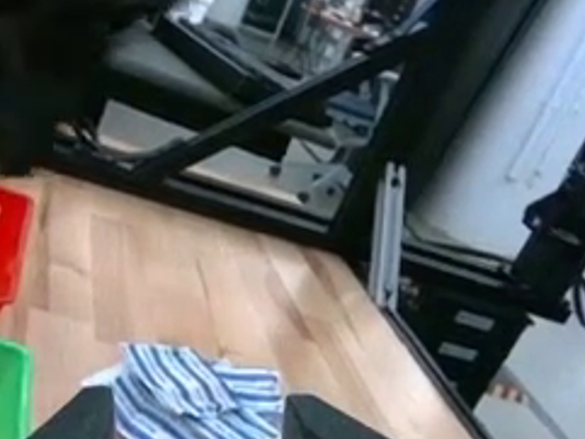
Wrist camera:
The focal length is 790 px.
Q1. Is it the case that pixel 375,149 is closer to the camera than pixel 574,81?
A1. yes

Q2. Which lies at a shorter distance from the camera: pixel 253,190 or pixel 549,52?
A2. pixel 253,190

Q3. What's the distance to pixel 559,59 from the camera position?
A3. 333 centimeters

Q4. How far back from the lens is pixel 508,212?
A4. 344 centimeters

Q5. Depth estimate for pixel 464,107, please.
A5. 355 centimeters

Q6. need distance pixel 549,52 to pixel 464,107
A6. 38 centimeters

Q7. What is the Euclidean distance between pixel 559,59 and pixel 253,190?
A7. 280 centimeters

